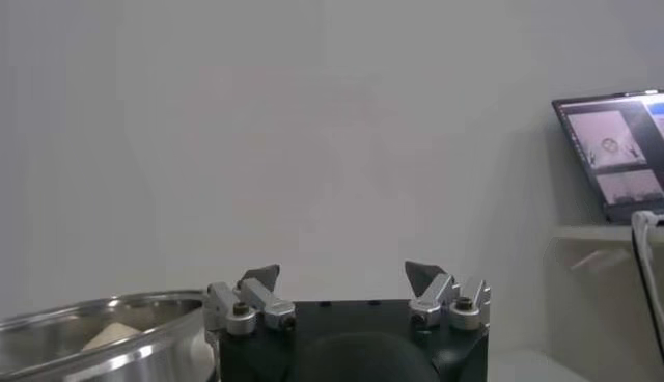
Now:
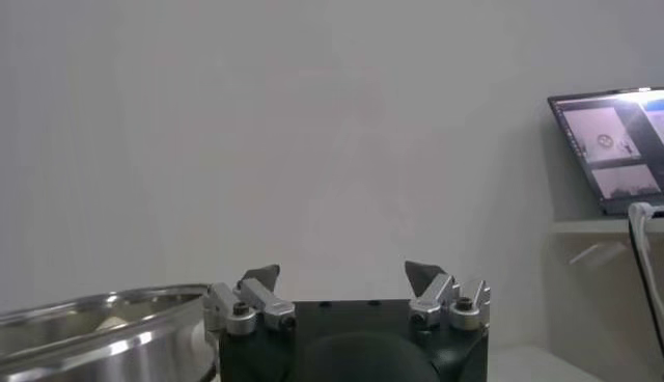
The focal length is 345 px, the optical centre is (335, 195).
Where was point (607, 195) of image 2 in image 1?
[611, 201]
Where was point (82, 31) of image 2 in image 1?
[83, 31]
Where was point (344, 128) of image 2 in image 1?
[347, 130]
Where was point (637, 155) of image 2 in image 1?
[643, 159]
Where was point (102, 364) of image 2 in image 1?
[103, 379]
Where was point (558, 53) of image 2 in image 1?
[564, 55]
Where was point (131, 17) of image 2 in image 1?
[132, 16]
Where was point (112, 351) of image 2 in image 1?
[112, 366]
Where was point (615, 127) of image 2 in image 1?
[621, 131]
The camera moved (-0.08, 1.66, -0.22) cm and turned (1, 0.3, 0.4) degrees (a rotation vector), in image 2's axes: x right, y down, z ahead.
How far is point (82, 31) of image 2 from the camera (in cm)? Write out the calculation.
Same point in image 1: (83, 31)
Lens distortion: small
Corrected for the turn = (83, 31) rotated by (-1, -0.3, -0.4) degrees = (81, 39)
Disparity in y = 39 − 31 = 8 px, too small to triangulate
Depth ≈ 65.9 cm
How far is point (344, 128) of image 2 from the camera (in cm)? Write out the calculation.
Same point in image 1: (347, 130)
Lens distortion: small
Corrected for the turn = (347, 130) rotated by (-1, -0.3, -0.4) degrees = (345, 136)
Disparity in y = 136 − 128 = 8 px, too small to triangulate
Depth ≈ 67.8 cm
